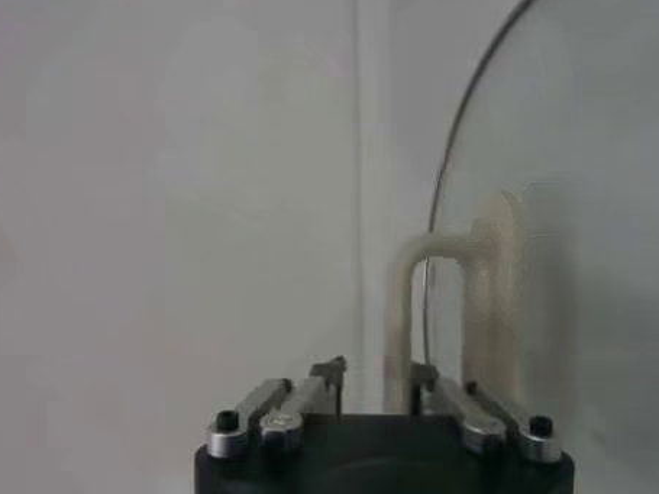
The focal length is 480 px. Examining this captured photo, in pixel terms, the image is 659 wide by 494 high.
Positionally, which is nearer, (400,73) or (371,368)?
(400,73)

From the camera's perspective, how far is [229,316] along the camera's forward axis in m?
0.586

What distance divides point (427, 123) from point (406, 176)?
0.062m

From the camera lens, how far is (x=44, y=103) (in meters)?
0.565

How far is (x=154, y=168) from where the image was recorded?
57.5 centimetres

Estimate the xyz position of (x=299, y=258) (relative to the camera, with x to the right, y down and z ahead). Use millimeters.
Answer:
(-37, 14, 587)

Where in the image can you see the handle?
[400,317]

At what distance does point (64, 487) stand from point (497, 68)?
2.158 ft

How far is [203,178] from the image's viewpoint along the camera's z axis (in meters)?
0.578

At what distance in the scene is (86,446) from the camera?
0.586 metres

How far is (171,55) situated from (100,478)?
516mm

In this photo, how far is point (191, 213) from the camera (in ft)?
1.900

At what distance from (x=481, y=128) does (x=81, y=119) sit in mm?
488

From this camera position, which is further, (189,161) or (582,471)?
(189,161)

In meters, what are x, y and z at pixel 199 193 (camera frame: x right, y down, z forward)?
(-0.155, -0.064, 0.578)

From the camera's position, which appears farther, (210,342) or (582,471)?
(210,342)

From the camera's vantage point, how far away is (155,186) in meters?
0.576

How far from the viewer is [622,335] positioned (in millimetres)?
164
